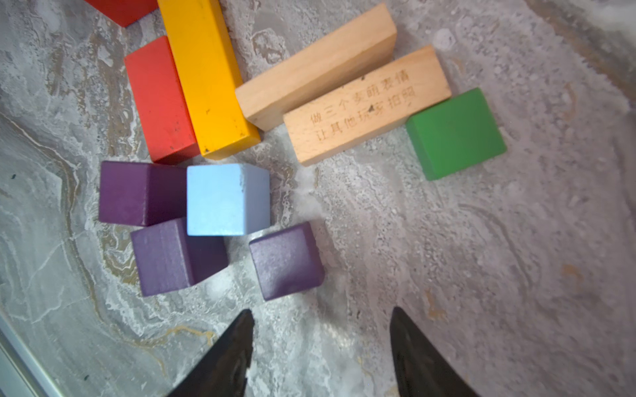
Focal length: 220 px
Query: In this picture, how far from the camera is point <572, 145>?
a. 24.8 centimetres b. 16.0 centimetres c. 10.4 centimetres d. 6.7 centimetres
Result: c
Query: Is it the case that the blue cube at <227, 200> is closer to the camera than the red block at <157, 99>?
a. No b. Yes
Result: b
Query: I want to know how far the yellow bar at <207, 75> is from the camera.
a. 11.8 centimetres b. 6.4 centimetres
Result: a
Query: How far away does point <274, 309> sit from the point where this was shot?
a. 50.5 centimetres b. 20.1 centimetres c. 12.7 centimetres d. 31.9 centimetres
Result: c
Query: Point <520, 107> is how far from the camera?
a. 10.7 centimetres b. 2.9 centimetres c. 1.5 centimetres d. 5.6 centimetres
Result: a
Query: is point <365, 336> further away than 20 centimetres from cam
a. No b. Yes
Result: a
